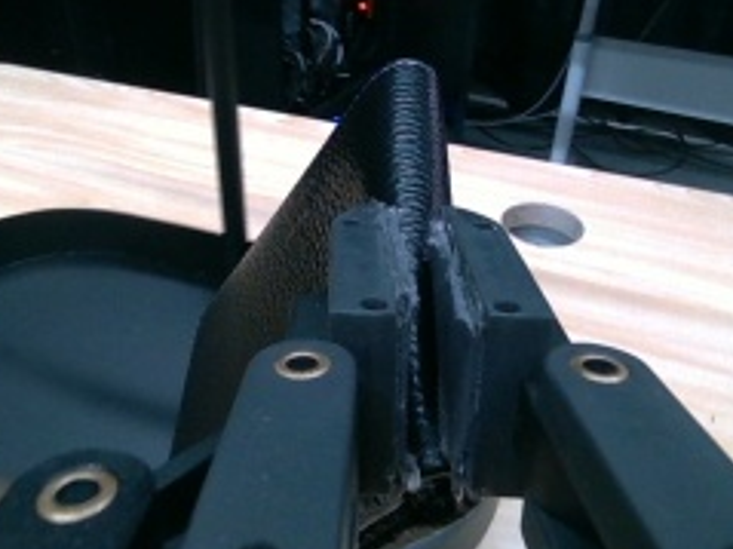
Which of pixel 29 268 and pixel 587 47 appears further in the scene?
pixel 587 47

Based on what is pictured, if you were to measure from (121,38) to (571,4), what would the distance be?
1.180m

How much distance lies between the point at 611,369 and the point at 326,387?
3.1 centimetres

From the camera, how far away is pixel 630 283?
36.5 cm

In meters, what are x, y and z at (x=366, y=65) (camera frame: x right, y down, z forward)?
(0.000, -0.620, 1.951)

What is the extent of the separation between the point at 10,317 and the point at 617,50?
1482 millimetres

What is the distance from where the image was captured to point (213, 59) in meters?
0.264

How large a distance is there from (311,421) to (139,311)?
293 mm

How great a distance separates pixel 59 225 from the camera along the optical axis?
35.7 centimetres

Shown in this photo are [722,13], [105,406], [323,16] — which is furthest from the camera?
[323,16]

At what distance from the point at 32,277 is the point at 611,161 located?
1707mm

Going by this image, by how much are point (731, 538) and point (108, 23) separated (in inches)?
65.74

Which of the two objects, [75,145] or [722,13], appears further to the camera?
[722,13]

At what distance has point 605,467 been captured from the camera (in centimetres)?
5.9

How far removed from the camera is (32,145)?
486mm

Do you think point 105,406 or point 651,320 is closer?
point 105,406

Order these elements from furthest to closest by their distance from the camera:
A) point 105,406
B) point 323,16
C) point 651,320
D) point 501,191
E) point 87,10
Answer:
point 323,16
point 87,10
point 501,191
point 651,320
point 105,406

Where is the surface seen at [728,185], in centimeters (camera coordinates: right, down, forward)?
(92.0, -22.7, 169.1)

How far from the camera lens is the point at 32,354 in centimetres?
31.0

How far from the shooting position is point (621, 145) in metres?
1.870

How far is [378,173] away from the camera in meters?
0.117

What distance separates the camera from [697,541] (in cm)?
5.0

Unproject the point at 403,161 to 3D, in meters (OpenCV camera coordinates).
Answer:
(0.006, -0.020, 0.116)
